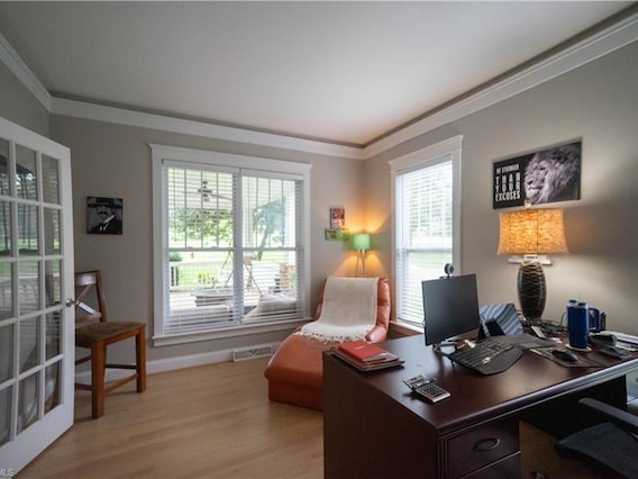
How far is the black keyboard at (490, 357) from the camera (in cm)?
137.9
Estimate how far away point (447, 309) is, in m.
1.467
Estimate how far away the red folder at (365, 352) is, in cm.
138.9
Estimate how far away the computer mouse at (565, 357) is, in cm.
137.8
